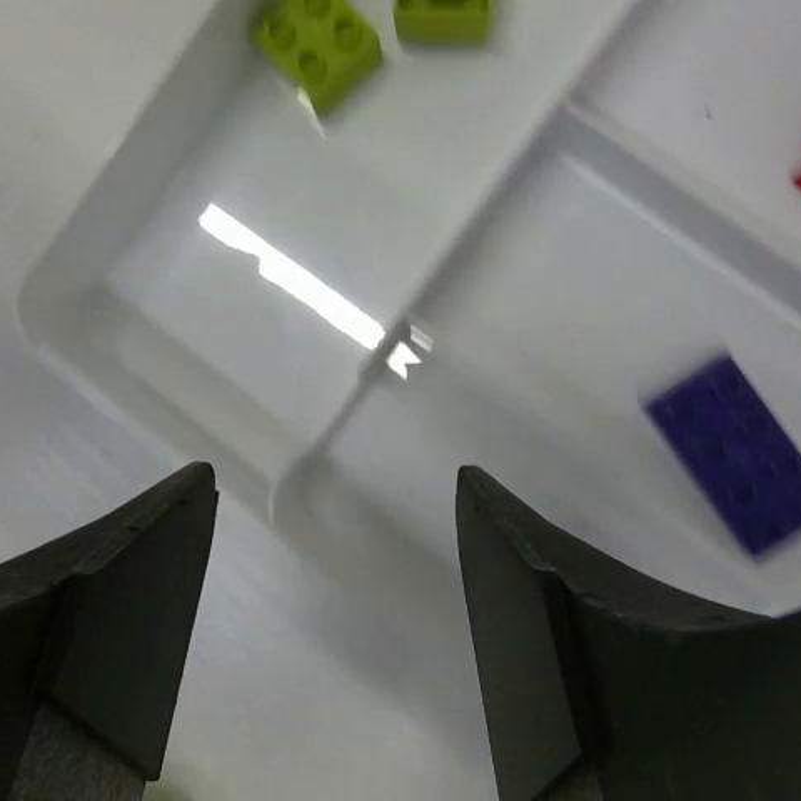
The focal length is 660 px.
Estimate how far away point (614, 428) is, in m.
0.225
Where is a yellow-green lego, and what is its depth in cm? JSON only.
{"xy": [319, 42], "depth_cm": 21.6}
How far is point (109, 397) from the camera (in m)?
0.251
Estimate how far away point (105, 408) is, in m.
0.253
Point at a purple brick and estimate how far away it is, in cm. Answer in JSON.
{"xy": [713, 416], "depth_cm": 21.0}
